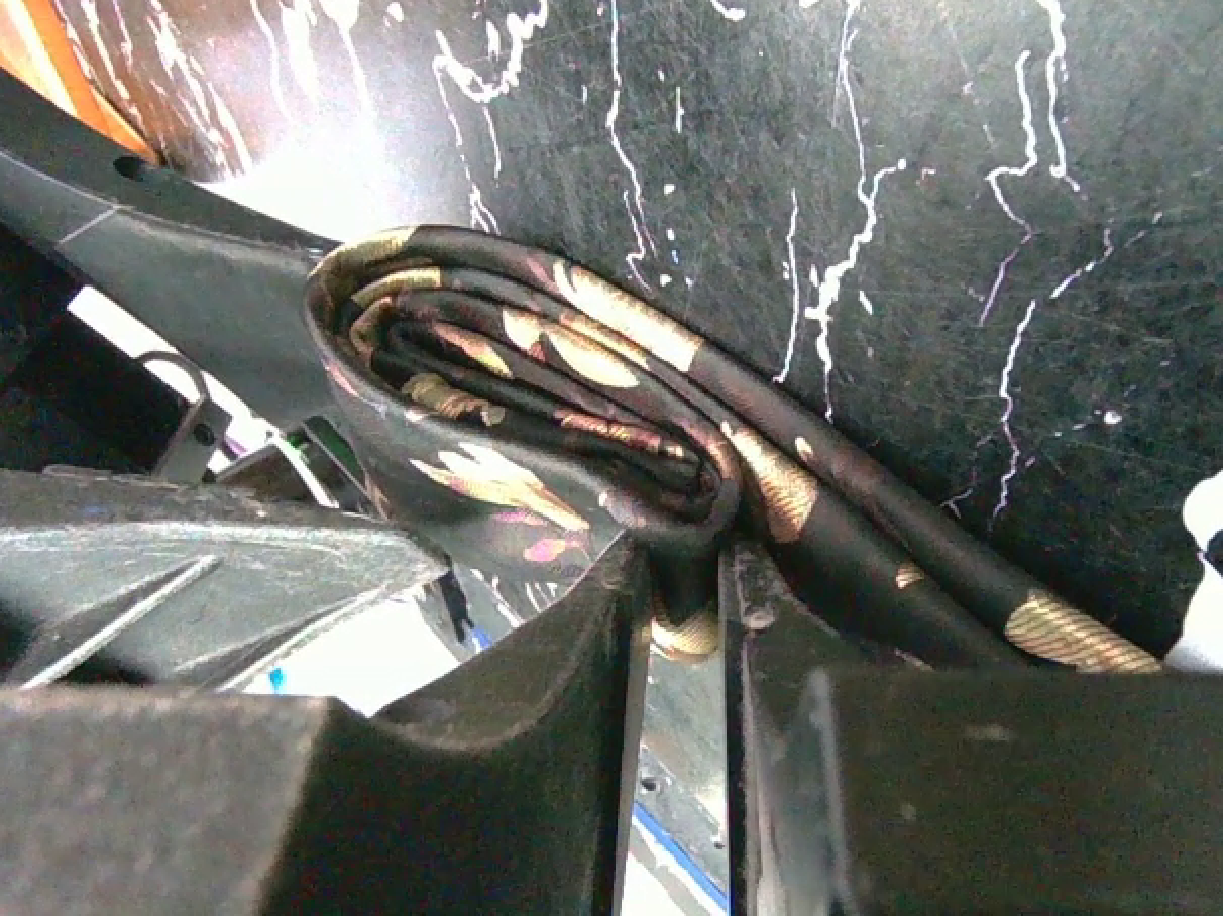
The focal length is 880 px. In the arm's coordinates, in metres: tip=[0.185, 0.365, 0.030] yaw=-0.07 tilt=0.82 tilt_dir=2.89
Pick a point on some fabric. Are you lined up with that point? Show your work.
Fabric: at (558, 426)
Going straight down, the gripper lands at: (745, 498)
Error right in the picture: about -0.023 m
Error up in the picture: about 0.015 m
Picture right, in the arm's axes = (cos(yaw), sin(yaw)) = (cos(-0.07), sin(-0.07)) = (0.998, -0.070)
Picture up, in the arm's axes = (-sin(yaw), cos(yaw)) = (0.070, 0.998)
Move = error right * picture right + error up * picture up = -0.023 * (0.998, -0.070) + 0.015 * (0.070, 0.998) = (-0.022, 0.017) m
Goal = tip + move = (0.185, 0.365) + (-0.022, 0.017) = (0.163, 0.382) m
Length of the move = sqrt((-0.022)^2 + 0.017^2) = 0.028 m
Lined up (within 0.02 m)? 0.028 >= 0.02, so no
